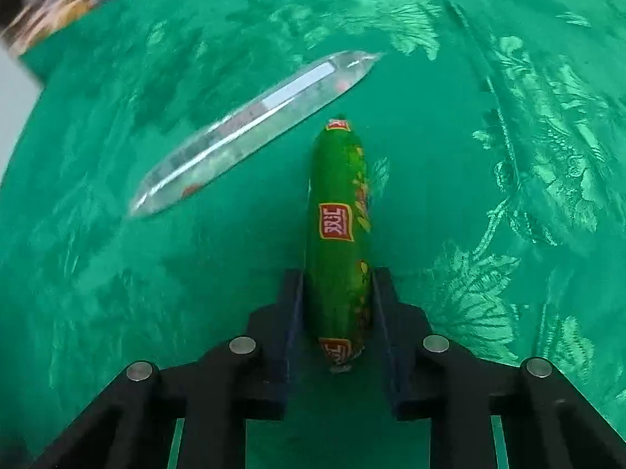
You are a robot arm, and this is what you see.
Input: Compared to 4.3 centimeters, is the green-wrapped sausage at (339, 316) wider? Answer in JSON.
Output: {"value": false}
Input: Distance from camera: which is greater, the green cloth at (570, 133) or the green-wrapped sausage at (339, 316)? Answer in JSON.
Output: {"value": "green cloth"}
